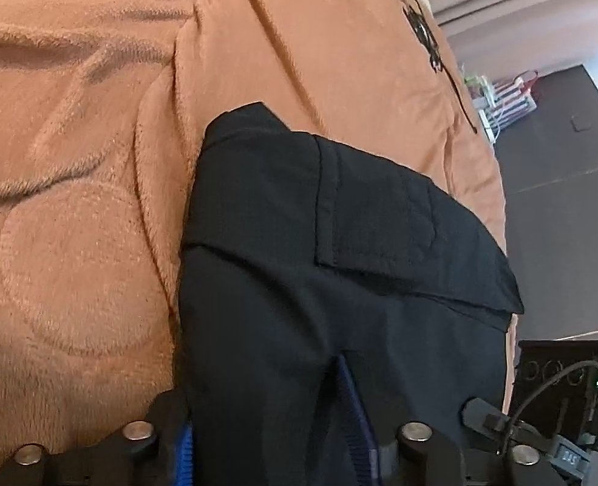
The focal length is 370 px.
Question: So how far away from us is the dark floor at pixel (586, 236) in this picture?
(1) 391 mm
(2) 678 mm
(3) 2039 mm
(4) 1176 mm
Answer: (4) 1176 mm

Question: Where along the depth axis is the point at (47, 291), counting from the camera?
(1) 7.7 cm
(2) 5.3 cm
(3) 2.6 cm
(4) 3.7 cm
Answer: (1) 7.7 cm

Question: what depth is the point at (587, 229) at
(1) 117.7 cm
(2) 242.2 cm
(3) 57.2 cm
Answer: (1) 117.7 cm

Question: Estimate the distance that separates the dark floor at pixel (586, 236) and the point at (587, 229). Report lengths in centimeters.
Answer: 2.6 cm

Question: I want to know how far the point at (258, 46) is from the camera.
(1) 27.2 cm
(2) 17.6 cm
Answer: (2) 17.6 cm

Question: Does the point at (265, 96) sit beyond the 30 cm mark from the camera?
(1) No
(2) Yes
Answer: (1) No

